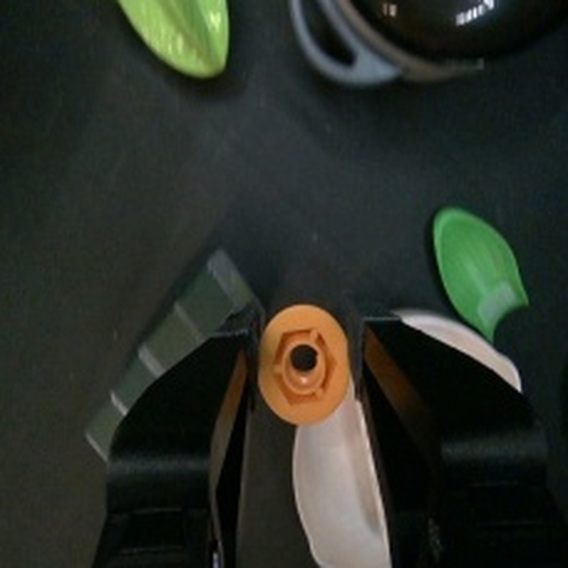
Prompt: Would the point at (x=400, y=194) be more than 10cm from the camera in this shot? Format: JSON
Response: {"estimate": true}

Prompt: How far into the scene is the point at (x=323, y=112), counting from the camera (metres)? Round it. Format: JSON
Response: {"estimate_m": 0.22}

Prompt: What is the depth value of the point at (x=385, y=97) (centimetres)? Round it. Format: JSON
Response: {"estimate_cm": 22}

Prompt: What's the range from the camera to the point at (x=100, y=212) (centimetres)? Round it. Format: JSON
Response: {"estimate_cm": 23}

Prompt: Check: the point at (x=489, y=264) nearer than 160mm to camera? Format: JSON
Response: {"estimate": false}

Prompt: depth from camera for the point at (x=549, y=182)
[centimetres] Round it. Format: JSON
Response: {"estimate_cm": 22}

